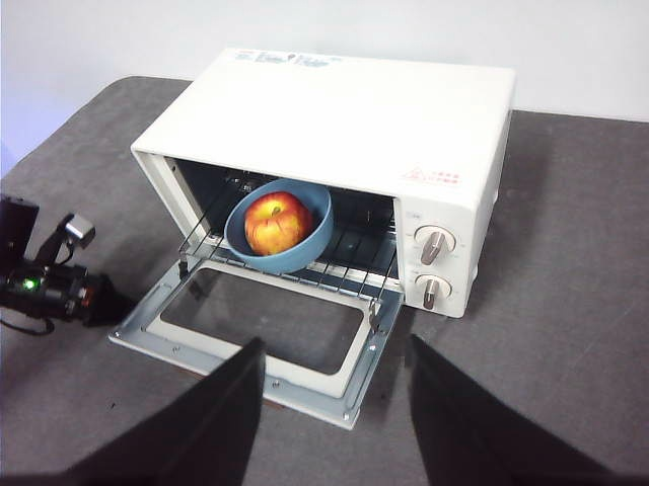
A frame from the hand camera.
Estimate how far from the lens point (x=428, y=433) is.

9.9 centimetres

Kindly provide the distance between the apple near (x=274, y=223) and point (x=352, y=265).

11.5 centimetres

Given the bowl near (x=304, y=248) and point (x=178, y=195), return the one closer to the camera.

The bowl near (x=304, y=248)

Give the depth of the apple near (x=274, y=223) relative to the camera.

46.0 centimetres

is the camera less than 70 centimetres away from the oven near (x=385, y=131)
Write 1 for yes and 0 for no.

1

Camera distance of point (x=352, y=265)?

52.6 centimetres

